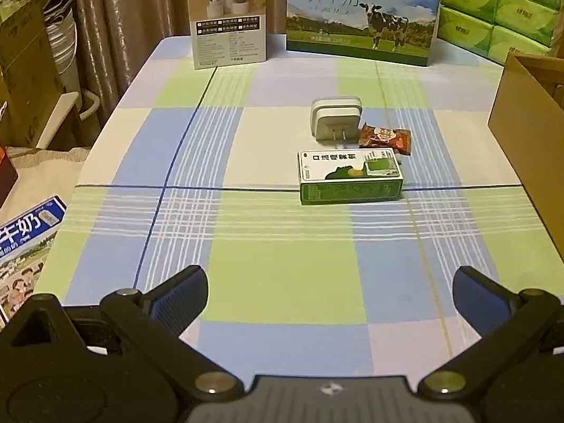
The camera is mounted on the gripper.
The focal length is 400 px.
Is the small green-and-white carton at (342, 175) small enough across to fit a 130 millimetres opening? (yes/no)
Yes.
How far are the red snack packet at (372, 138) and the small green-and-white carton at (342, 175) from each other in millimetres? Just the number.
104
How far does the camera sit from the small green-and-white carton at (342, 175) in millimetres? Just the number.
427
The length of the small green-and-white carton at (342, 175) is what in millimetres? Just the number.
114
